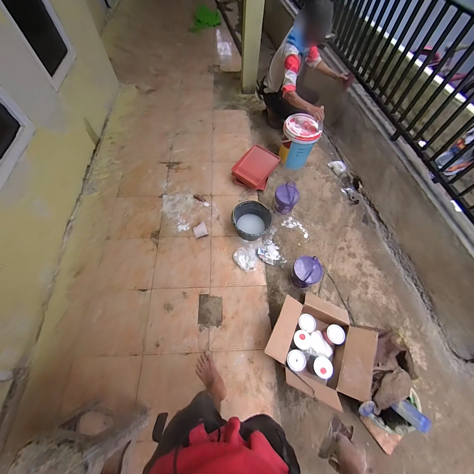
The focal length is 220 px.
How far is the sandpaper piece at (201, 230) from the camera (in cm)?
173.1
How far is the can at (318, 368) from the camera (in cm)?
123.1
